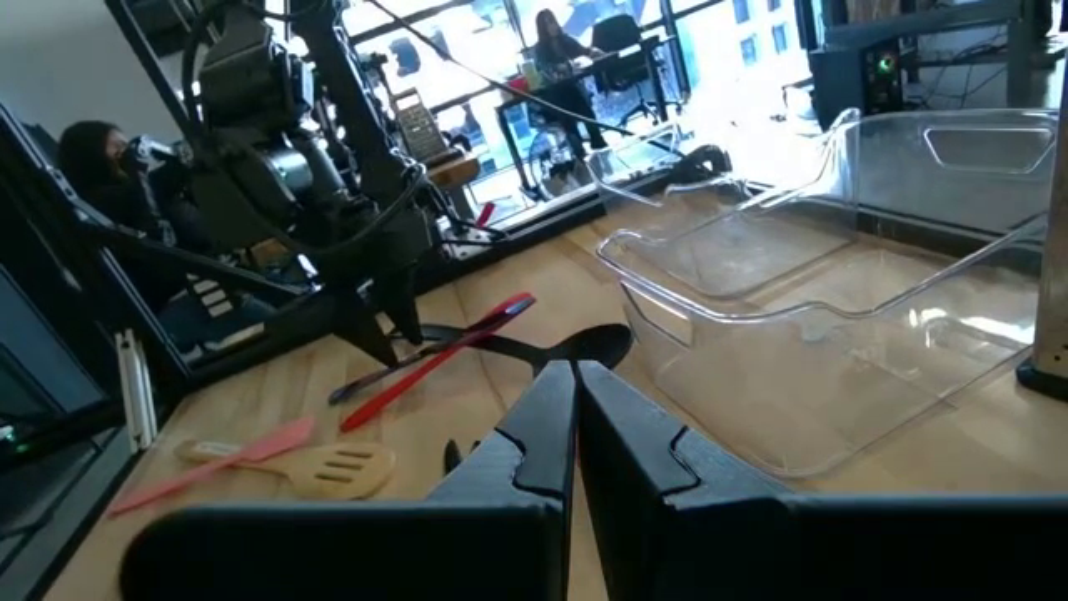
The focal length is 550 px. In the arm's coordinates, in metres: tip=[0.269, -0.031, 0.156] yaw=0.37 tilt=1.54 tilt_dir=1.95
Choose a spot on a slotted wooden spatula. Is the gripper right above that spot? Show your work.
Slotted wooden spatula: at (336, 473)
Spot straight below the gripper: below the image
Gap right in the image ≈ -0.232 m
Gap up in the image ≈ 0.235 m
Image right, in the arm's axes = (cos(yaw), sin(yaw)) = (cos(0.37), sin(0.37)) = (0.932, 0.362)
Image up, in the arm's axes = (-sin(yaw), cos(yaw)) = (-0.362, 0.932)
Move = gap right × image right + gap up × image up = -0.232 × (0.932, 0.362) + 0.235 × (-0.362, 0.932) = (-0.301, 0.135) m
Target = tip + move = (0.269, -0.031) + (-0.301, 0.135) = (-0.032, 0.104) m
Length of the move = √((-0.301)² + 0.135²) = 0.330 m
Lined up (within 0.02 m)? 0.330 ≥ 0.02, so no
